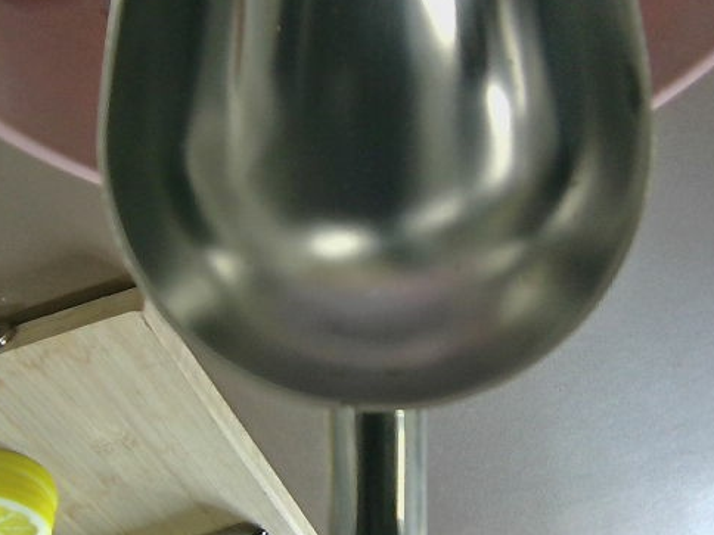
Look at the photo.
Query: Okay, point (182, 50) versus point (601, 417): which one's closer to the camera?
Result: Point (182, 50).
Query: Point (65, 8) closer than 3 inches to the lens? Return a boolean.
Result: False
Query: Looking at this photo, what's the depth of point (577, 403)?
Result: 14.4 inches.
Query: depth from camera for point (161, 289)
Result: 4.6 inches.
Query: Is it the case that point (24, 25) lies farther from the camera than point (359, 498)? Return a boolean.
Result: True
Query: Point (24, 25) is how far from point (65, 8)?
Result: 0.4 inches.
